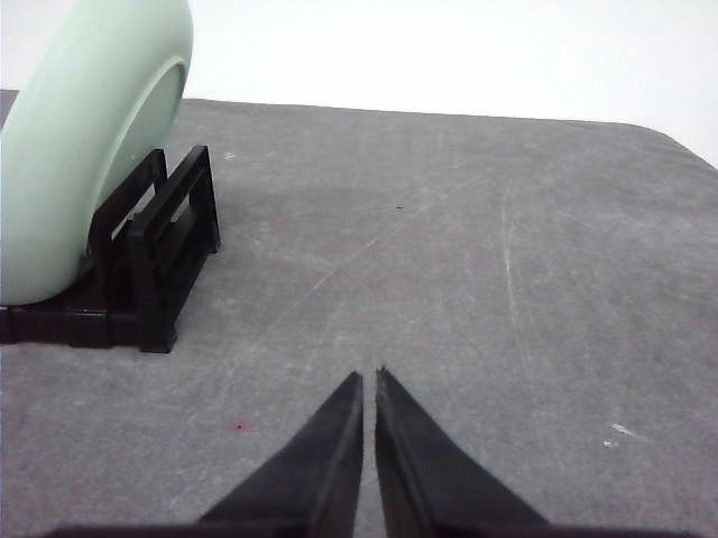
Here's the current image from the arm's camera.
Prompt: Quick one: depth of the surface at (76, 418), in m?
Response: 0.247 metres, roughly.

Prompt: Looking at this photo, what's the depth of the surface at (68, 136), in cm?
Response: 20.3 centimetres from the camera.

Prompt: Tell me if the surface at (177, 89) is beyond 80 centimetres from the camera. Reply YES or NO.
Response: NO

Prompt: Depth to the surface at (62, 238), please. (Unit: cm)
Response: Around 22.6 centimetres.

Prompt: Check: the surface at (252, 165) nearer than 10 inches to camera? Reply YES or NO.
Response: NO

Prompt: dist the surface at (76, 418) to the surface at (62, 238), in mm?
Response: My estimate is 89 millimetres.

